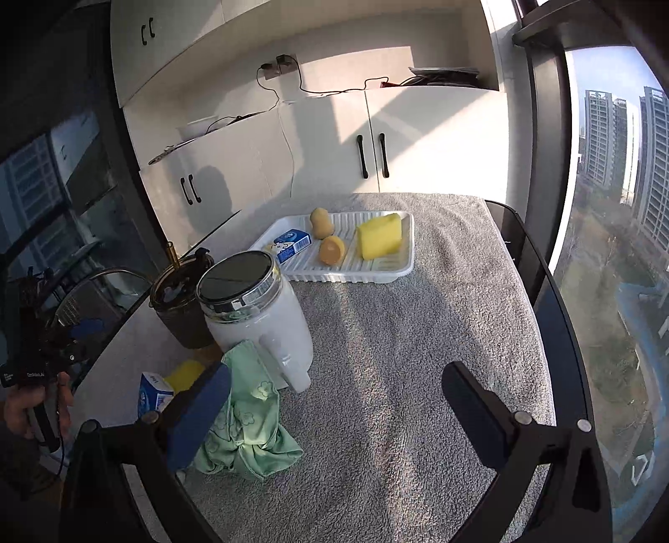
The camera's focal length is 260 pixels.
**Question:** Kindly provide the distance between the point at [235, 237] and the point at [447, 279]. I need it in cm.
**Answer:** 47.6cm

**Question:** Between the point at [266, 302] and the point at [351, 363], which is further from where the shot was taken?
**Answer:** the point at [351, 363]

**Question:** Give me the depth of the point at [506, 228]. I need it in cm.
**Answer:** 42.2cm

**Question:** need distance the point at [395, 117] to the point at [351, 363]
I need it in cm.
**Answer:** 62.5cm

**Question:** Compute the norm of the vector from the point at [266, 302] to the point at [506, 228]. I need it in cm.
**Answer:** 47.8cm

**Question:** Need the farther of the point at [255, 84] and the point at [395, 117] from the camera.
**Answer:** the point at [255, 84]

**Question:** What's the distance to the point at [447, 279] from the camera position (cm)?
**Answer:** 32.8cm

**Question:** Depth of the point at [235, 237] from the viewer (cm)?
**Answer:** 57.3cm

